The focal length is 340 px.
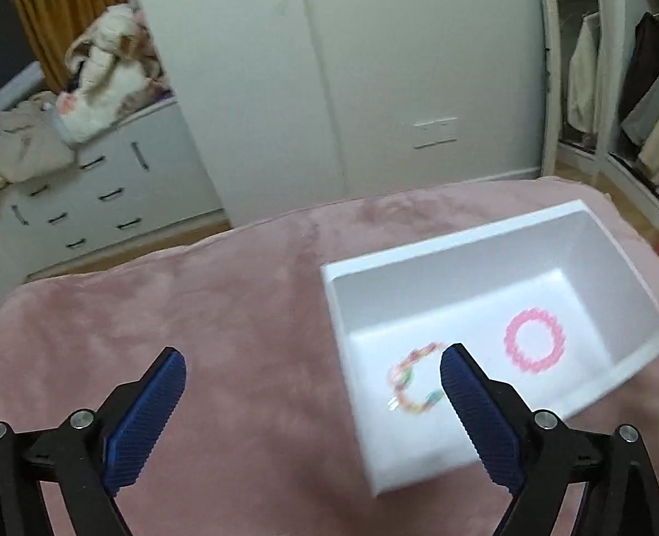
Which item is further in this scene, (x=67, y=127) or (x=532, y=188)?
(x=67, y=127)

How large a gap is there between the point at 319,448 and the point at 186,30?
0.876 meters

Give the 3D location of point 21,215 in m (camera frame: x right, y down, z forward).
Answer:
(-1.491, -0.243, 1.126)

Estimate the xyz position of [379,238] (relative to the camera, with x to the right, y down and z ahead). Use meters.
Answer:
(0.064, -0.037, 0.427)

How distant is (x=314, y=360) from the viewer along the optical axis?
0.338m

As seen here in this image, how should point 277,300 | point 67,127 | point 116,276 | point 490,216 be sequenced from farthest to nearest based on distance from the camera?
point 67,127 → point 116,276 → point 490,216 → point 277,300

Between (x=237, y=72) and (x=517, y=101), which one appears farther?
(x=517, y=101)

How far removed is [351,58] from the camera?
33.77 inches

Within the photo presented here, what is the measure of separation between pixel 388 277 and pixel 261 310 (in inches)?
6.43

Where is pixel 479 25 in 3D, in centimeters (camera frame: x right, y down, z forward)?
(49.7, -76.7, 80.9)

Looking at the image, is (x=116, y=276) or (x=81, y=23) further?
(x=81, y=23)

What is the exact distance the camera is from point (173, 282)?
1.490 ft

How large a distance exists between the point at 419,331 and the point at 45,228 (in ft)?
5.716

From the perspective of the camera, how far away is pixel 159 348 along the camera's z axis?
376 mm

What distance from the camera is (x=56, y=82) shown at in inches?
44.67

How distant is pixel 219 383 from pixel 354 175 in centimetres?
96.8

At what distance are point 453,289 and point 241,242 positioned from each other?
0.299m

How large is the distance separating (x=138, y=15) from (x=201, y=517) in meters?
1.318

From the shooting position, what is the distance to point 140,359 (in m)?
0.367

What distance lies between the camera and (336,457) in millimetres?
273

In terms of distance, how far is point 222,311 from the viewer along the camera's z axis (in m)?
0.398

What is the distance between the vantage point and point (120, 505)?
24.2 cm

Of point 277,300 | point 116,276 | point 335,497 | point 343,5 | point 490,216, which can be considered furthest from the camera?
point 343,5
